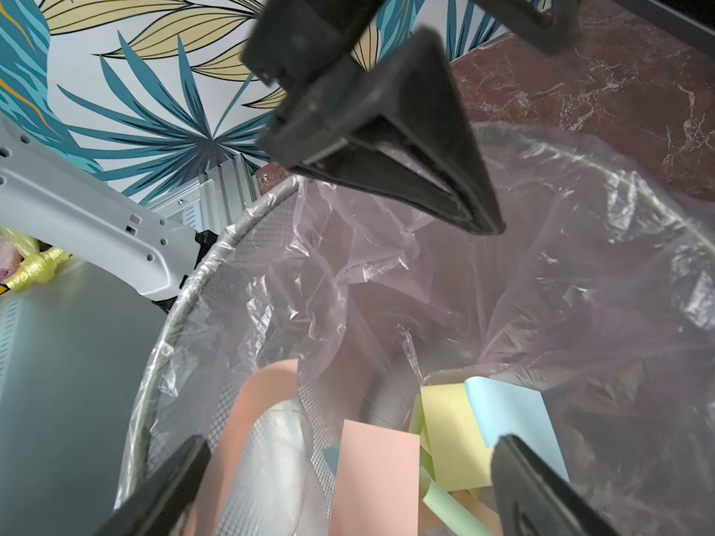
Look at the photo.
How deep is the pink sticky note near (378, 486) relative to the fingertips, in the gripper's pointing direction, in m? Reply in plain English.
For the fingertips to be even with the pink sticky note near (378, 486), the arm must advance 0.072 m.
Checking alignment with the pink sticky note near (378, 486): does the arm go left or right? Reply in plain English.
In this image, the pink sticky note near (378, 486) sits on the gripper's right.
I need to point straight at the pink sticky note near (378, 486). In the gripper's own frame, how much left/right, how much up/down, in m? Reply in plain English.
The in-plane displacement from the gripper axis to the pink sticky note near (378, 486) amounts to 0.016 m right and 0.130 m down.
